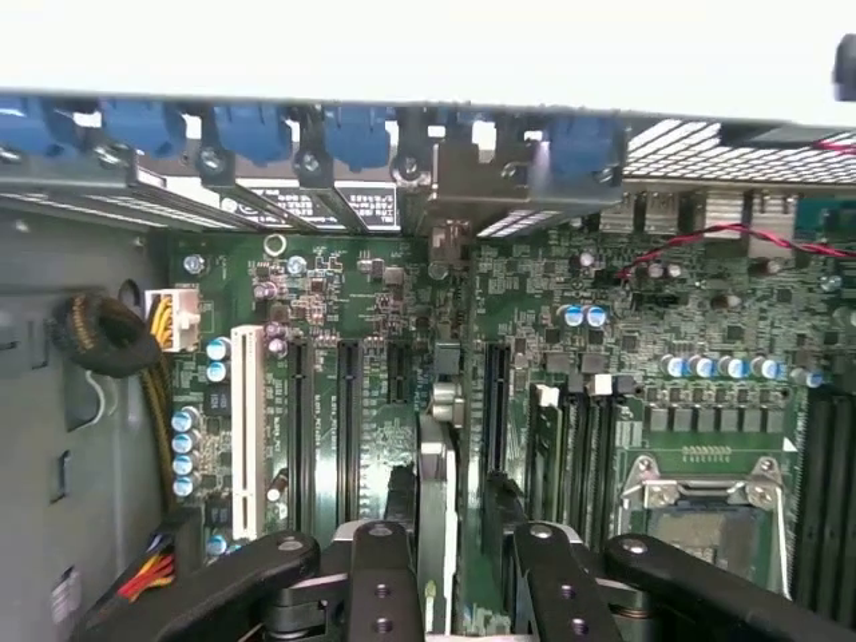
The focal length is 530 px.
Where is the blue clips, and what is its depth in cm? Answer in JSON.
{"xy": [254, 135], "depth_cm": 9.7}
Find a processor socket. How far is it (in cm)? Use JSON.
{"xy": [704, 515], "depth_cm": 23.1}
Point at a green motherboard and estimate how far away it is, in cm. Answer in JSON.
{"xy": [375, 294], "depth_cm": 22.0}
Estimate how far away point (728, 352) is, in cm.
22.8
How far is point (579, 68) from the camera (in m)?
0.068
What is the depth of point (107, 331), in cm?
16.8
